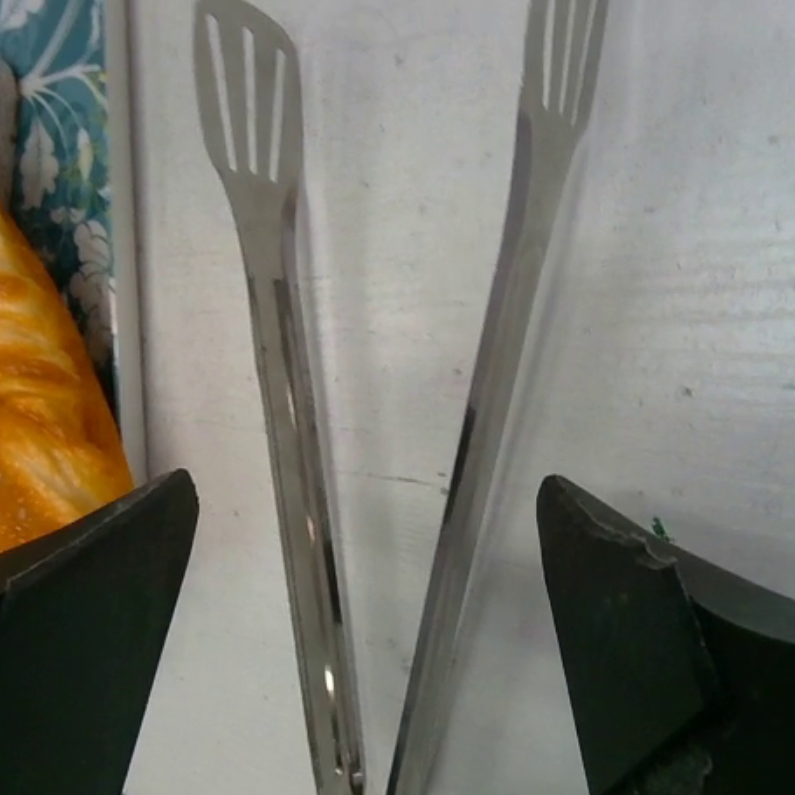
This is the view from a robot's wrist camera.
How far does the hand need to go straight ahead to be even with the tray near [46, 28]?
(a) 500mm
(b) 260mm
(c) 961mm
(d) 1850mm
-> (b) 260mm
is the gripper right of the tray near [46, 28]
(a) No
(b) Yes
-> (b) Yes
